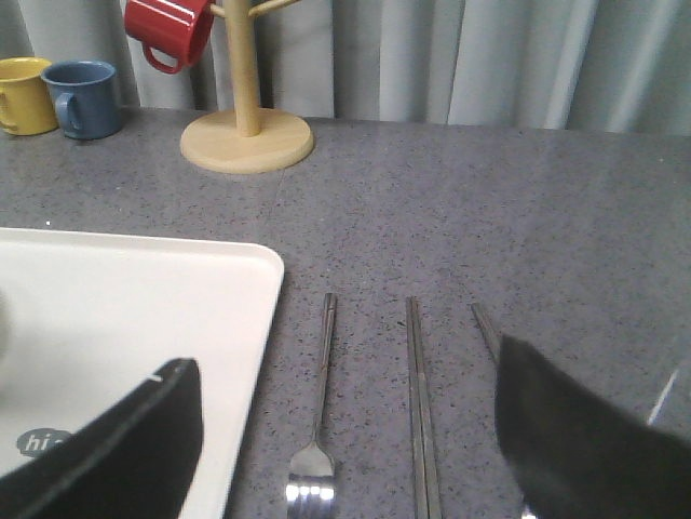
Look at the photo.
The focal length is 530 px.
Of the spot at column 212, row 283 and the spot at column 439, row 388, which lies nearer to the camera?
the spot at column 439, row 388
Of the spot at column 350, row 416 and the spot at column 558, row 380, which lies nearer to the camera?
the spot at column 558, row 380
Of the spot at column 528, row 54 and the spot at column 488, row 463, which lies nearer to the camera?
the spot at column 488, row 463
